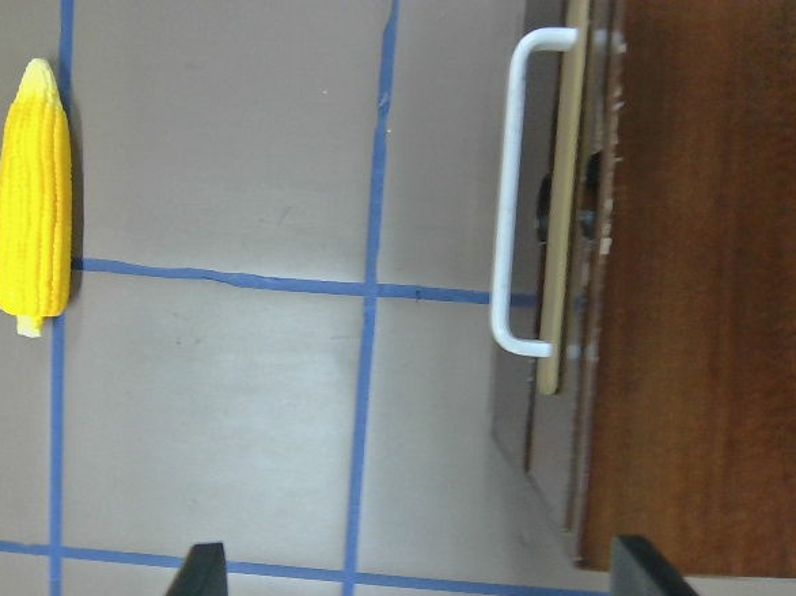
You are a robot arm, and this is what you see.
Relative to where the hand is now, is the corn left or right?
Left
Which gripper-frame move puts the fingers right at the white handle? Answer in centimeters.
Right 7.8 cm, up 18.3 cm and forward 17.6 cm
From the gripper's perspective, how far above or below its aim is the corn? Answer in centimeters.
Up 12.7 cm
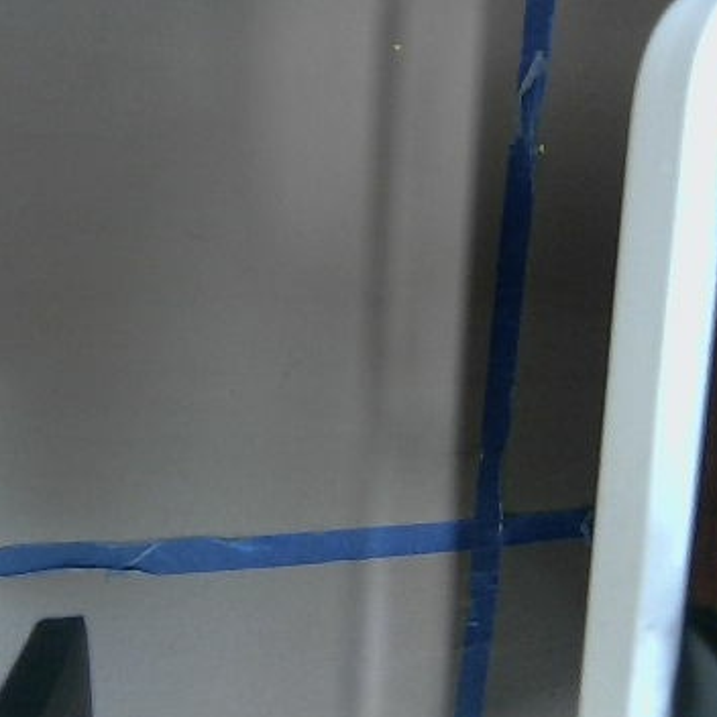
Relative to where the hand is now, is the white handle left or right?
Right
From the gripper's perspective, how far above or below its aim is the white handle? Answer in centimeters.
Up 9.3 cm
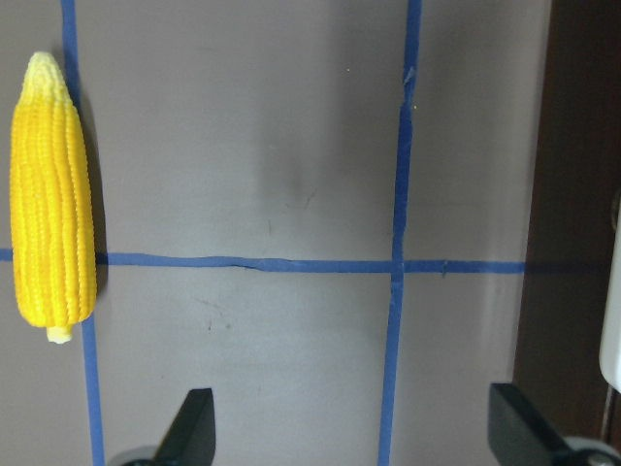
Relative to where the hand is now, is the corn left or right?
Left
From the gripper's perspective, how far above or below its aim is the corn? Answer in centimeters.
Up 7.2 cm
